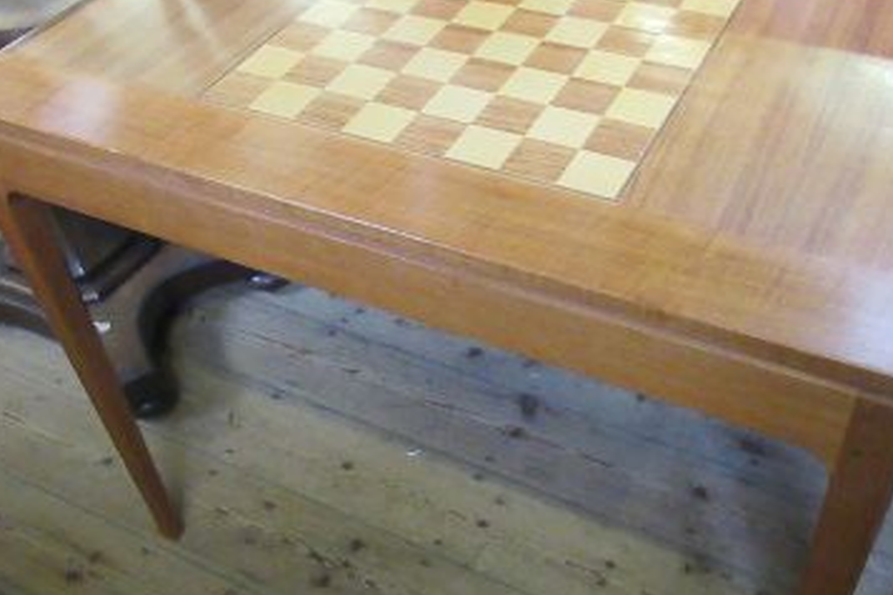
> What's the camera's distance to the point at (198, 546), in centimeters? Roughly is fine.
It's roughly 182cm from the lens.
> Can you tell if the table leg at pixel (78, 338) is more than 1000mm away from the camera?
yes
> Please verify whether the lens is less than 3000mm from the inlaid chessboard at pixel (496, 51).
yes
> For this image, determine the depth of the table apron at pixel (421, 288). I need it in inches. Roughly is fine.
I'd say 47in.
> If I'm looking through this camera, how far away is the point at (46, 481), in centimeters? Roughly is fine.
Its depth is about 192cm.
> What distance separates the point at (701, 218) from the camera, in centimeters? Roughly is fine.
The camera is 114cm from the point at (701, 218).
